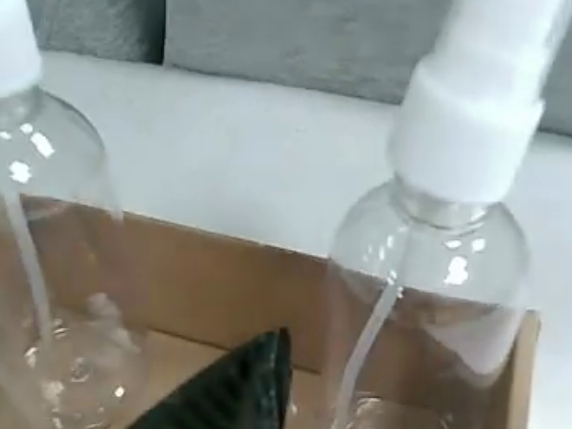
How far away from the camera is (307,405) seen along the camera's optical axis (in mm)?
246

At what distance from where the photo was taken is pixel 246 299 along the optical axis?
24.3cm

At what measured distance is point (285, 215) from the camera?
300mm

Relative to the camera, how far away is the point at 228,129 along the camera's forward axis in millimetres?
336

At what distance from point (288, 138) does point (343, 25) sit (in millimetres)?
55

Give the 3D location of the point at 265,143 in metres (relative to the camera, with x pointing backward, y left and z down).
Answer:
(-0.329, 0.009, -0.031)

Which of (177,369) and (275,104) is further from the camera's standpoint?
(275,104)

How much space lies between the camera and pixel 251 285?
238 millimetres

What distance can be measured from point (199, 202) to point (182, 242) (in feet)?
0.238

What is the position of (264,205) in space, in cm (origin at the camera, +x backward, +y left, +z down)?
(-30.3, 0.9, -0.4)

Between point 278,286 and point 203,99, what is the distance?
142 millimetres

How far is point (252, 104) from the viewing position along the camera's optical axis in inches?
13.74

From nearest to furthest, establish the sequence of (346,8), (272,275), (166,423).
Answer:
(166,423) < (272,275) < (346,8)

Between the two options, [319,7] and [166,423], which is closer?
[166,423]

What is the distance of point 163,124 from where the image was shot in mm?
336

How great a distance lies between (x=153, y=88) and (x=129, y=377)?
170 mm

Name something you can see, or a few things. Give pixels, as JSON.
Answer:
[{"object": "topped bottle", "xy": [429, 270]}]

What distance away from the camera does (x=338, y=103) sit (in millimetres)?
354
